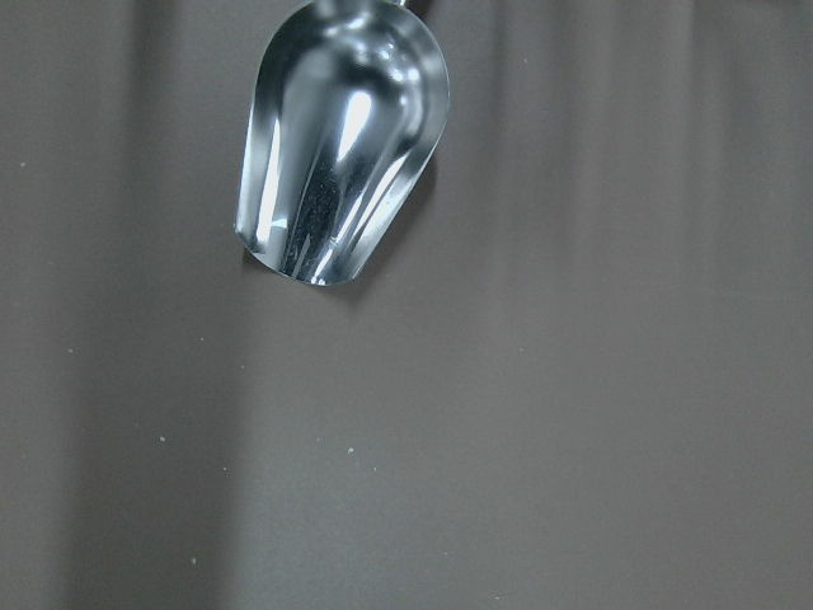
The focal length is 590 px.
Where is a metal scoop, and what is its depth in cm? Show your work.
Position in the image: (351, 104)
Opposite edges: (249, 120), (428, 157)
Apparent size = √((428 − 249)² + (157 − 120)²) = 183 px
Actual size ≈ 9.5 cm
Distance = focal length × actual size ÷ apparent size = 590 × 9.5 ÷ 183 = 30.6 cm
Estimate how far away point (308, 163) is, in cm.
31.2
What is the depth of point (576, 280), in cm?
34.4
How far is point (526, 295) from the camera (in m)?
0.342
